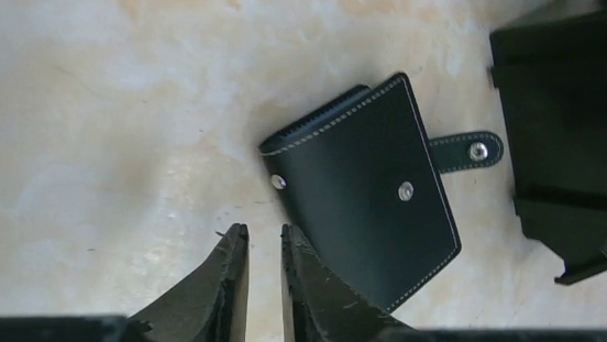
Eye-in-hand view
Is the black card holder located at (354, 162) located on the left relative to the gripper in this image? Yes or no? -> no
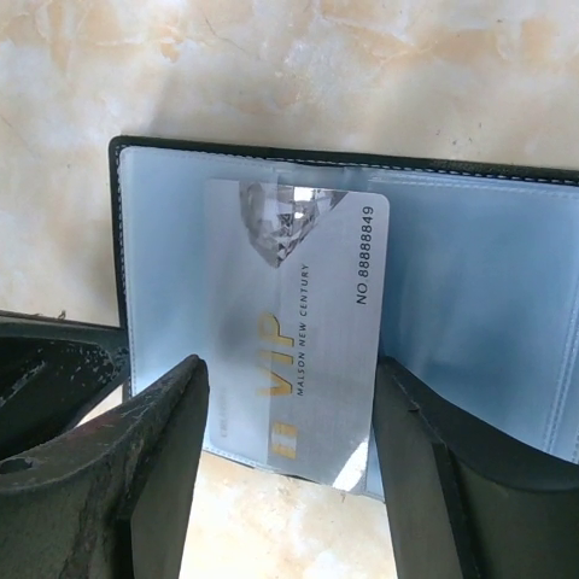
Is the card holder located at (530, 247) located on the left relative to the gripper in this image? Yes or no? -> no
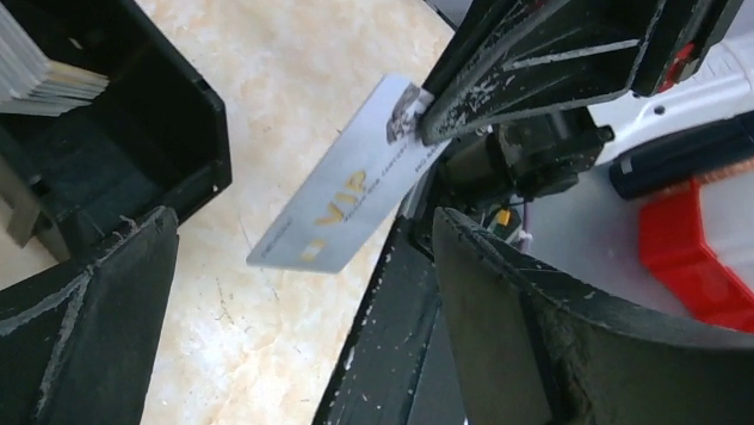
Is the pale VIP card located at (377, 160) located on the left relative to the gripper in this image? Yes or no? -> no
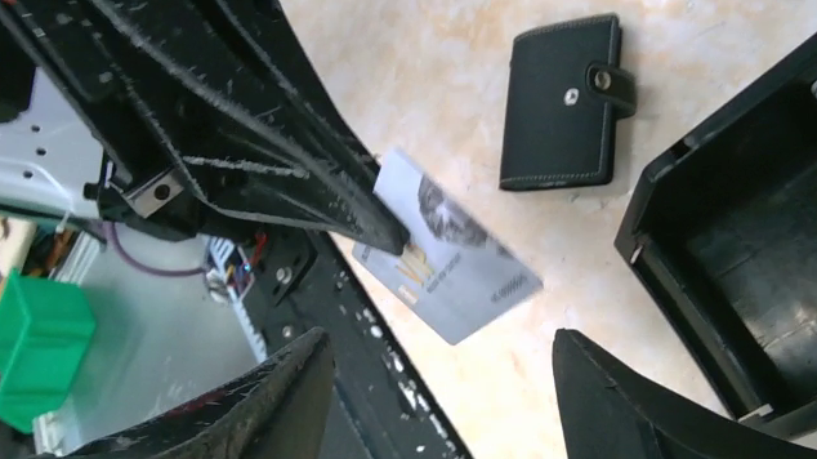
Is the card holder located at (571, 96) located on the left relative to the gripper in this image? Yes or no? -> no
